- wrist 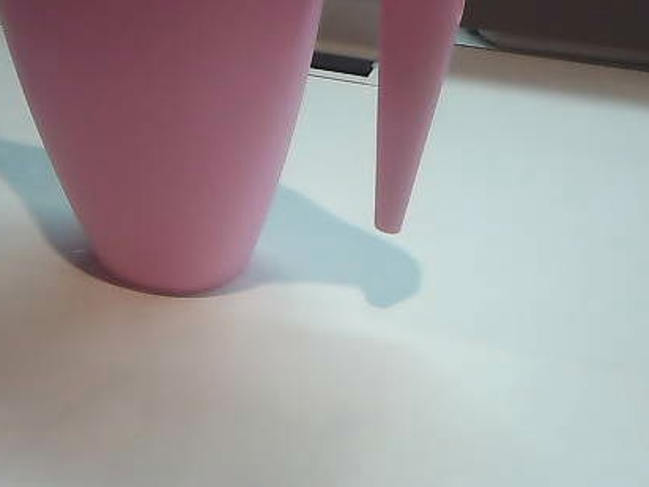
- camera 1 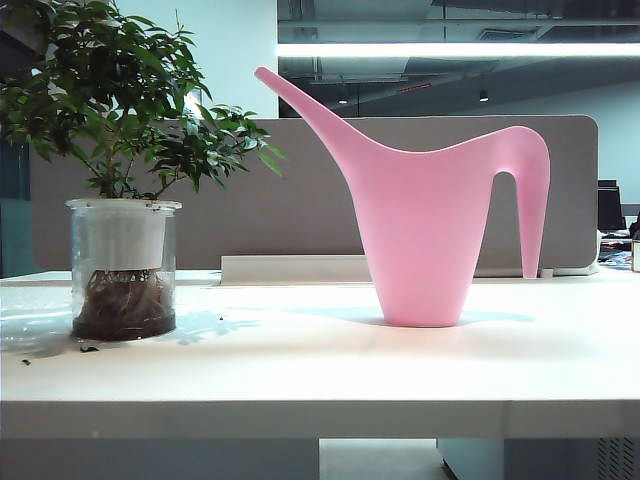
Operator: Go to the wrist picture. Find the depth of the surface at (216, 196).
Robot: about 32.9 centimetres
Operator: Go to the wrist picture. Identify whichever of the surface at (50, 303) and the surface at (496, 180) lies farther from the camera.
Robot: the surface at (496, 180)
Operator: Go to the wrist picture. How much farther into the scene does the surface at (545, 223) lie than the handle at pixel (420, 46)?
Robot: about 17.8 centimetres
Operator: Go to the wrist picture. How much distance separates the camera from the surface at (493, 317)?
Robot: about 36.7 centimetres
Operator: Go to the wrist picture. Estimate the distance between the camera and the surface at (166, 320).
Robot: about 34.9 centimetres
